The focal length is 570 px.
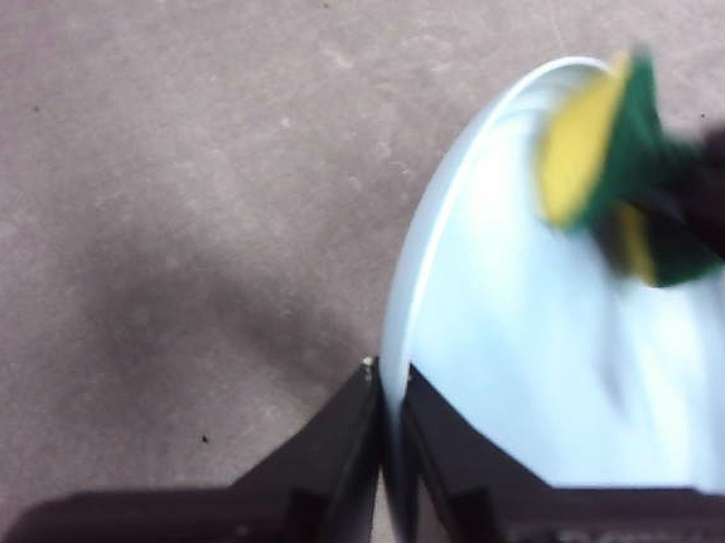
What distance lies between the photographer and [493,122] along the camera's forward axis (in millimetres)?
157

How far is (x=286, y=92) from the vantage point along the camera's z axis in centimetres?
43.2

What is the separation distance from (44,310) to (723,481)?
338 mm

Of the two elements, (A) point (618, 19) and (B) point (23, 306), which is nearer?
(B) point (23, 306)

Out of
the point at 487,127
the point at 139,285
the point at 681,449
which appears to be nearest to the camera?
the point at 487,127

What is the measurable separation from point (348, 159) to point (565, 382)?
0.274 m

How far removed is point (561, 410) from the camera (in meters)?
0.174

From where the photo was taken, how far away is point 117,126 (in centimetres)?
39.3

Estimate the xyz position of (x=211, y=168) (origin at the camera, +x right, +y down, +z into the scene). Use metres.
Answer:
(-0.101, -0.070, 0.389)

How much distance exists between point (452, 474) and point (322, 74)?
410mm

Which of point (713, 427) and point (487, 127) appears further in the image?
point (713, 427)

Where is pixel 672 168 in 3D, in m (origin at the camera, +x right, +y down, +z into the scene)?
(0.105, -0.035, 0.190)

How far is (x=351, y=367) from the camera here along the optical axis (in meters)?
0.338

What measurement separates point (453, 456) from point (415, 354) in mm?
52

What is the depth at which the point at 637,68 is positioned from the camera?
174 millimetres

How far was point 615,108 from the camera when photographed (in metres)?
0.172

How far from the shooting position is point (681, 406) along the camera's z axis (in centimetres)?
21.0

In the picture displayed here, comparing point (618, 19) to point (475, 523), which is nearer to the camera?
point (475, 523)

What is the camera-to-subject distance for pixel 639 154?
18.2 cm

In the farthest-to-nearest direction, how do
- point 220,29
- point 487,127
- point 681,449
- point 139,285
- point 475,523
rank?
point 220,29
point 139,285
point 681,449
point 487,127
point 475,523

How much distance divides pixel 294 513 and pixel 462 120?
16.78 inches

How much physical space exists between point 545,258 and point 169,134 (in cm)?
30.3

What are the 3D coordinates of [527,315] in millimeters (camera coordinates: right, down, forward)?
(49, 13, 169)
